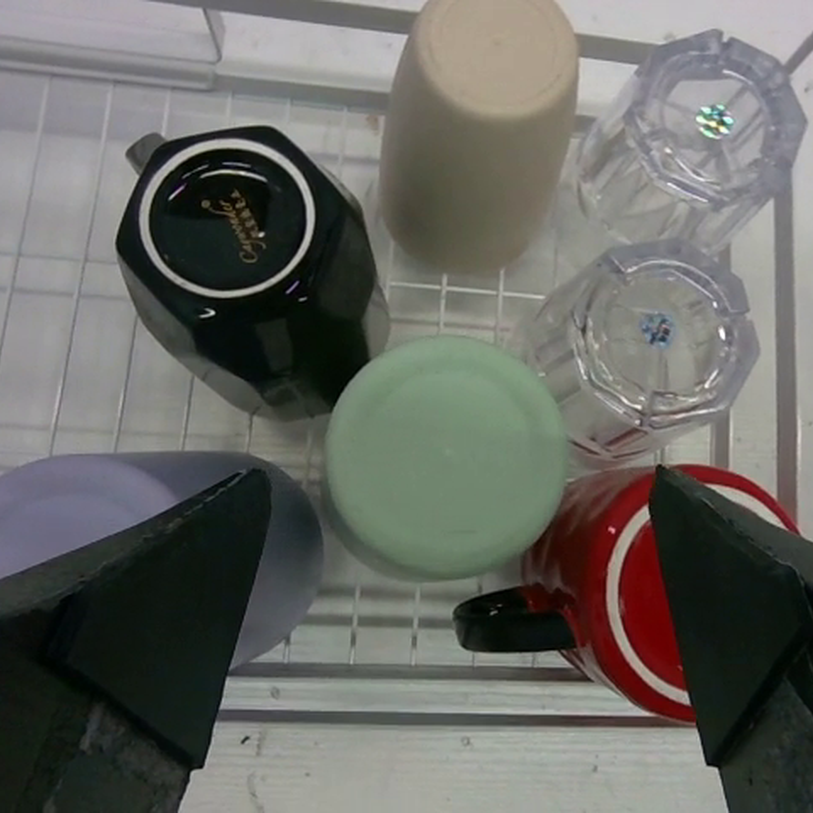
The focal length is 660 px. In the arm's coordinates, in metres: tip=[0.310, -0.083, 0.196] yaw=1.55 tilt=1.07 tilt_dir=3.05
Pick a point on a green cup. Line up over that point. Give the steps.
Green cup: at (447, 453)
Where the gripper would land: (450, 522)
Error right in the picture ~ 0.000 m
Error up in the picture ~ 0.017 m
Picture right, in the arm's axes = (cos(yaw), sin(yaw)) = (cos(1.55), sin(1.55)) = (0.021, 1.000)
Picture up, in the arm's axes = (-sin(yaw), cos(yaw)) = (-1.000, 0.021)
Move = error right * picture right + error up * picture up = 0.000 * (0.021, 1.000) + 0.017 * (-1.000, 0.021) = (-0.017, 0.000) m
Target = tip + move = (0.310, -0.083) + (-0.017, 0.000) = (0.293, -0.083) m
Length of the move = sqrt((-0.017)**2 + 0.000**2) = 0.017 m
Lined up already (within 0.02 m)? 0.017 < 0.02, so yes
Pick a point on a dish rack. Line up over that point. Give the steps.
Dish rack: at (51, 368)
Where the gripper would land: (450, 522)
Error right in the picture ~ -0.179 m
Error up in the picture ~ 0.080 m
Picture right, in the arm's axes = (cos(yaw), sin(yaw)) = (cos(1.55), sin(1.55)) = (0.021, 1.000)
Picture up, in the arm's axes = (-sin(yaw), cos(yaw)) = (-1.000, 0.021)
Move = error right * picture right + error up * picture up = -0.179 * (0.021, 1.000) + 0.080 * (-1.000, 0.021) = (-0.084, -0.177) m
Target = tip + move = (0.310, -0.083) + (-0.084, -0.177) = (0.226, -0.260) m
Length of the move = sqrt((-0.084)**2 + (-0.177)**2) = 0.196 m
Lined up already (within 0.02 m)? 0.196 >= 0.02, so no
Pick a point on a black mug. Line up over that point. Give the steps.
Black mug: at (244, 244)
Where the gripper would land: (450, 522)
Error right in the picture ~ -0.056 m
Error up in the picture ~ 0.074 m
Picture right, in the arm's axes = (cos(yaw), sin(yaw)) = (cos(1.55), sin(1.55)) = (0.021, 1.000)
Picture up, in the arm's axes = (-sin(yaw), cos(yaw)) = (-1.000, 0.021)
Move = error right * picture right + error up * picture up = -0.056 * (0.021, 1.000) + 0.074 * (-1.000, 0.021) = (-0.075, -0.054) m
Target = tip + move = (0.310, -0.083) + (-0.075, -0.054) = (0.235, -0.137) m
Length of the move = sqrt((-0.075)**2 + (-0.054)**2) = 0.092 m
Lined up already (within 0.02 m)? 0.092 >= 0.02, so no
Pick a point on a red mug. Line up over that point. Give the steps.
Red mug: at (590, 602)
Where the gripper would land: (450, 522)
Error right in the picture ~ 0.048 m
Error up in the picture ~ -0.021 m
Picture right, in the arm's axes = (cos(yaw), sin(yaw)) = (cos(1.55), sin(1.55)) = (0.021, 1.000)
Picture up, in the arm's axes = (-sin(yaw), cos(yaw)) = (-1.000, 0.021)
Move = error right * picture right + error up * picture up = 0.048 * (0.021, 1.000) + (-0.021) * (-1.000, 0.021) = (0.022, 0.048) m
Target = tip + move = (0.310, -0.083) + (0.022, 0.048) = (0.332, -0.035) m
Length of the move = sqrt(0.022**2 + 0.048**2) = 0.053 m
Lined up already (within 0.02 m)? 0.053 >= 0.02, so no
